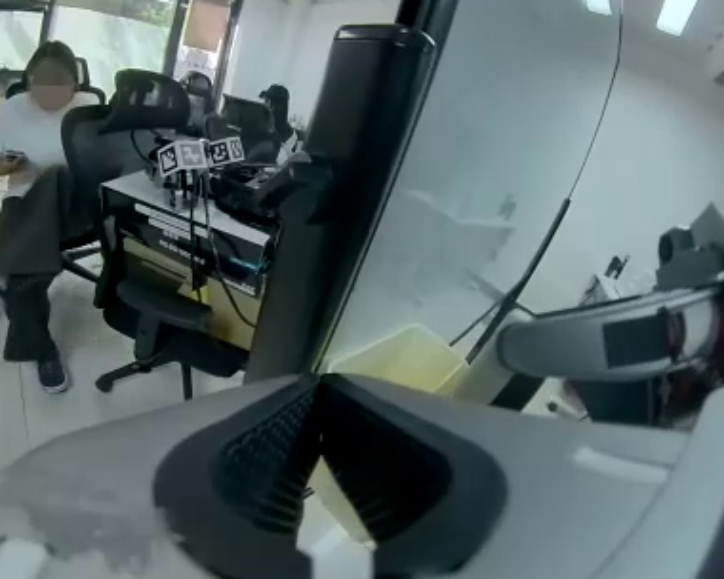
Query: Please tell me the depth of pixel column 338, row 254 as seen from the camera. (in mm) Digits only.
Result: 121
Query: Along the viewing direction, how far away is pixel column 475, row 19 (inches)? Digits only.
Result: 4.1
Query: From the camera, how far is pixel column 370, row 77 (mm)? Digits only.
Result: 84
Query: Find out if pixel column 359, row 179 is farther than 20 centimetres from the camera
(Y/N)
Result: N
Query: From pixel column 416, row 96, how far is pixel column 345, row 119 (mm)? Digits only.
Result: 28
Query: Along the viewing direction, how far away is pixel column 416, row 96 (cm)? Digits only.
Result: 9.1
